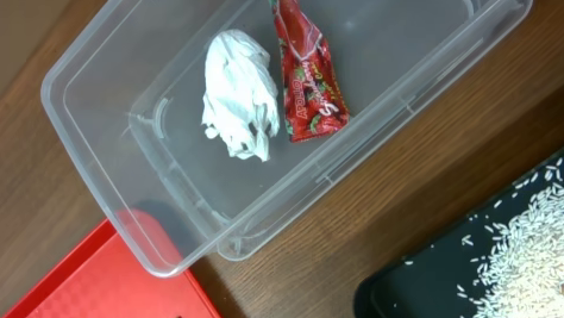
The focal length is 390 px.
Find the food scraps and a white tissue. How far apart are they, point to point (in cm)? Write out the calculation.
Food scraps: pixel (556, 254), depth ≈ 27.5 cm
White tissue: pixel (239, 93), depth ≈ 31.7 cm
Gap across the image ≈ 26.4 cm
Depth gap = 31.7 − 27.5 = 4.2 cm
Straight-line distance = √(gap across the image² + depth gap²) = √(26.4² + 4.2²) = 26.7 cm
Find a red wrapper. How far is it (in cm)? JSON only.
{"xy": [305, 63], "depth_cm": 31.5}
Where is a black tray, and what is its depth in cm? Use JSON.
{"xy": [412, 307], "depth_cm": 30.5}
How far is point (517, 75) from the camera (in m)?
0.284
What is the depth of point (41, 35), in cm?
42.2
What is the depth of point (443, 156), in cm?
30.0
